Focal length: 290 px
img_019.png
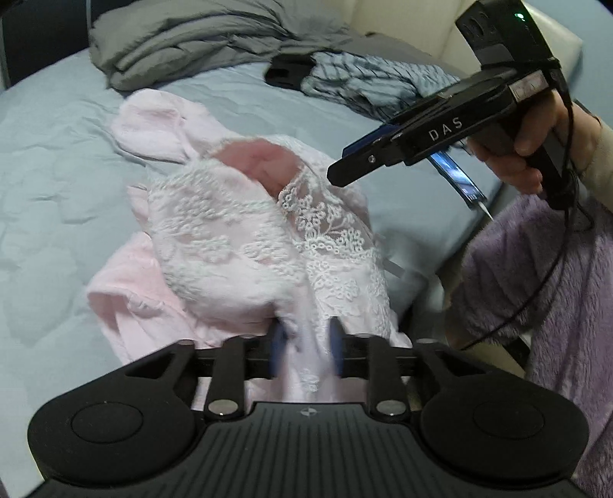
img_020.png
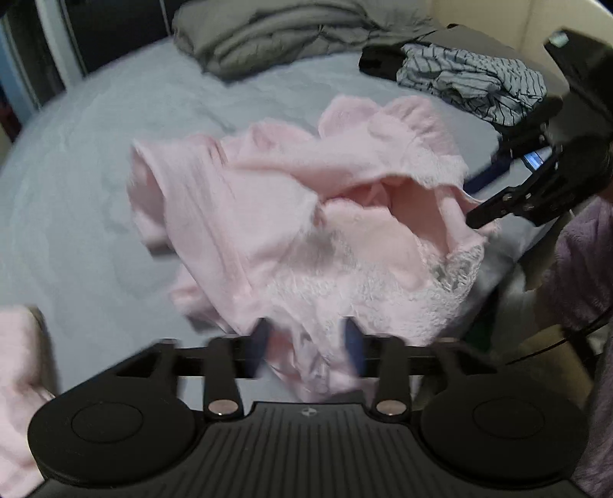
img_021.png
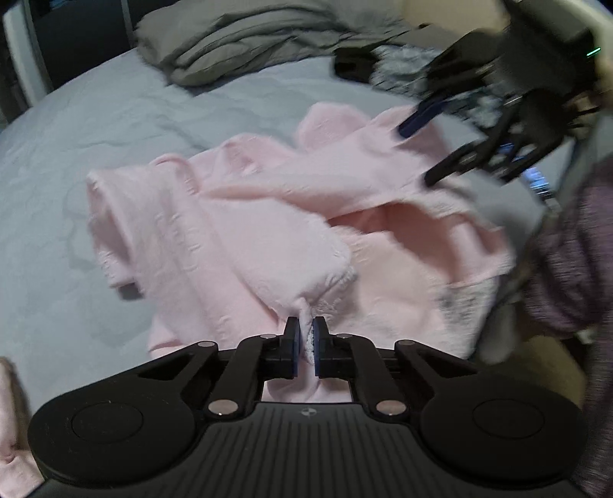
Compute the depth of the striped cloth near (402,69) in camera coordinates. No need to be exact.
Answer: 51 cm
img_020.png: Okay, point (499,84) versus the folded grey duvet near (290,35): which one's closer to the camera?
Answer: Point (499,84)
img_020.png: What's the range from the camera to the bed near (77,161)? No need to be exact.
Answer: 46 cm
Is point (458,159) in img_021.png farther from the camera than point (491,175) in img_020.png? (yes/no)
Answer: No
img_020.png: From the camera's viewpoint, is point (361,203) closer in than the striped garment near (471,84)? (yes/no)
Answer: Yes
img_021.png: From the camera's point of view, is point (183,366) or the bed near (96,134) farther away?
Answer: The bed near (96,134)
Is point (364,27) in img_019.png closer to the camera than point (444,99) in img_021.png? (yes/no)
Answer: No
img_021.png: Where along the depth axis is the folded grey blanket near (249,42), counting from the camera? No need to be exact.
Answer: 56 cm
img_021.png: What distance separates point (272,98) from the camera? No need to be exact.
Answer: 51 cm
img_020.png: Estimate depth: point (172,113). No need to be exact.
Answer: 51 cm
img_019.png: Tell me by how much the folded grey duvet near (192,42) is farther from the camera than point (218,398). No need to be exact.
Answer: 47 cm
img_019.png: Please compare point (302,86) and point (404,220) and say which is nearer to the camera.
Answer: Point (404,220)
